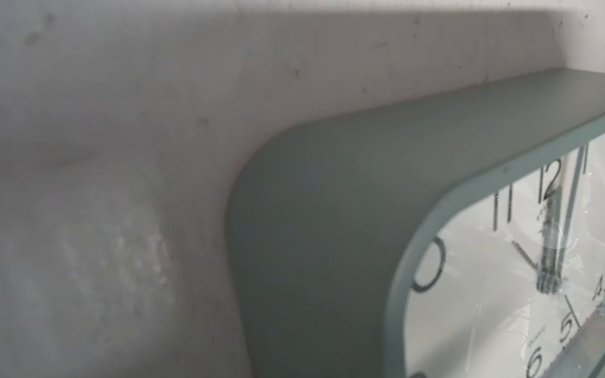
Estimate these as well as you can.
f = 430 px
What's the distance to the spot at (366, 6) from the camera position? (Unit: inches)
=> 3.5 in
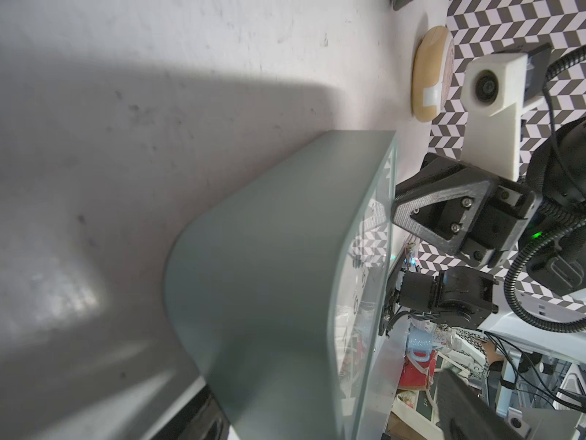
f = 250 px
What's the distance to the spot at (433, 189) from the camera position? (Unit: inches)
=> 6.6 in
